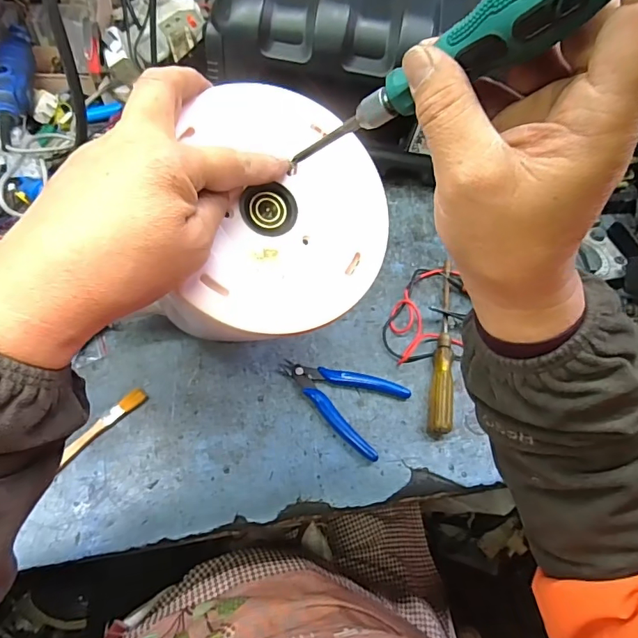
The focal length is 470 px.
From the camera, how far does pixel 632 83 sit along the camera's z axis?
0.535 ft

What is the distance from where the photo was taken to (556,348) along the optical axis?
0.235 metres

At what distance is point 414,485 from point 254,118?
33.4cm

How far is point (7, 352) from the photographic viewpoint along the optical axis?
0.615 feet

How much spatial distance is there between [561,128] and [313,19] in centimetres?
37.8

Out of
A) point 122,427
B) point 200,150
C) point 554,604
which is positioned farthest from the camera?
point 122,427

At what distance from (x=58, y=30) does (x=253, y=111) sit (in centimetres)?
26.5

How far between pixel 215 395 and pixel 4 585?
0.817 ft

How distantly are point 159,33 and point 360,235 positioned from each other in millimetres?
531

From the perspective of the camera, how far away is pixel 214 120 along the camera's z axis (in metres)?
0.285

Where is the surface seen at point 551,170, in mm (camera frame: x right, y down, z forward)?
(91, -58, 183)

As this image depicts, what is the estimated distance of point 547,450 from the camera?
269 mm

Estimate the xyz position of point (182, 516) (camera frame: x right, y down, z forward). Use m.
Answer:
(-0.115, 0.164, 0.400)

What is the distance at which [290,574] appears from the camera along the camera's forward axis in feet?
1.406

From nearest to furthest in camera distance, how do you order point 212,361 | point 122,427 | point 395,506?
point 122,427, point 212,361, point 395,506

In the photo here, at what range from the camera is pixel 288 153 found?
0.306 metres

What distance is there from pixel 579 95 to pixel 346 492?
1.140 feet

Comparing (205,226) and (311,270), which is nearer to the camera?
(205,226)

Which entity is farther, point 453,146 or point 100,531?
point 100,531

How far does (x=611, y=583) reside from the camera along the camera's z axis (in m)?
0.285

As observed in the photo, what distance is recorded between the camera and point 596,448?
25.6 cm

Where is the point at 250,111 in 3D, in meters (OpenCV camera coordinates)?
(-0.044, -0.132, 0.294)

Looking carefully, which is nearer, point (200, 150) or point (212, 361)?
point (200, 150)
